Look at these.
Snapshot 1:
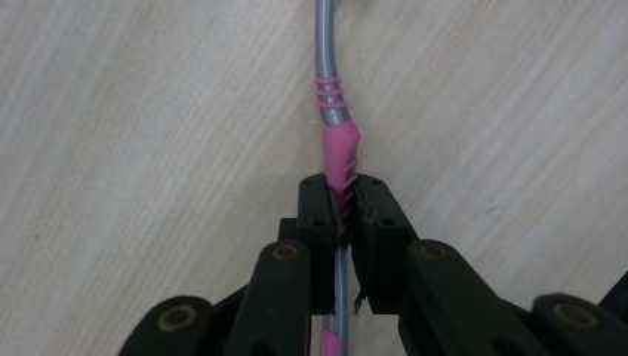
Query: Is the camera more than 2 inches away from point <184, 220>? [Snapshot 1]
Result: yes
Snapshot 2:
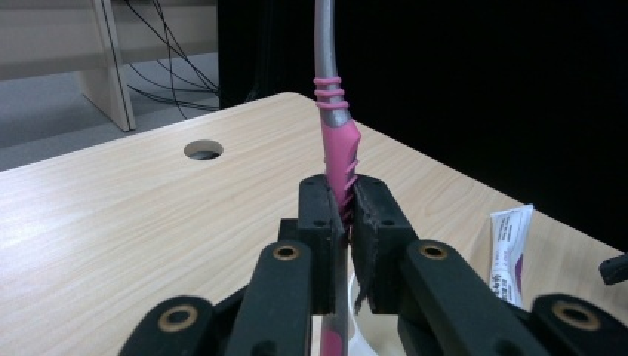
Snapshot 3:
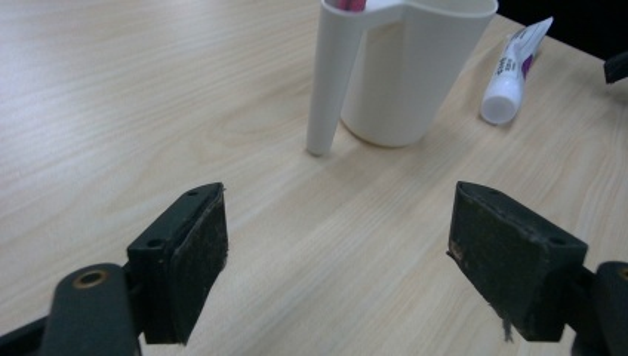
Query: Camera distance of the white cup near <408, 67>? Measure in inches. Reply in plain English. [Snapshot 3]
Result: The depth is 7.1 inches.
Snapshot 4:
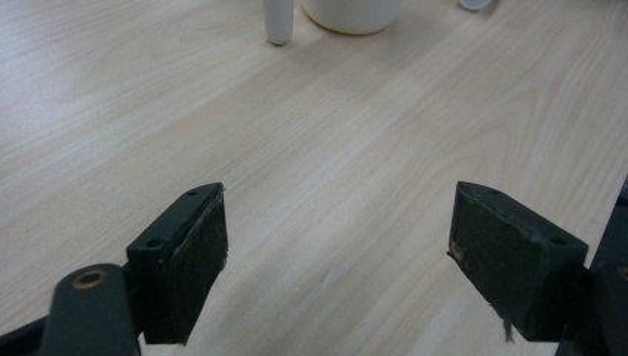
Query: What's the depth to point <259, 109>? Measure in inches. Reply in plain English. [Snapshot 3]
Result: 9.5 inches.
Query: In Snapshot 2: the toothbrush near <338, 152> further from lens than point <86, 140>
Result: no
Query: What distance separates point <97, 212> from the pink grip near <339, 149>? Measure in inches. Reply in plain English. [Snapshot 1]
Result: My estimate is 3.4 inches.
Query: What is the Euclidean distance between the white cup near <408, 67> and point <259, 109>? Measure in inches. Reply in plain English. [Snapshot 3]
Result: The distance is about 4.4 inches.
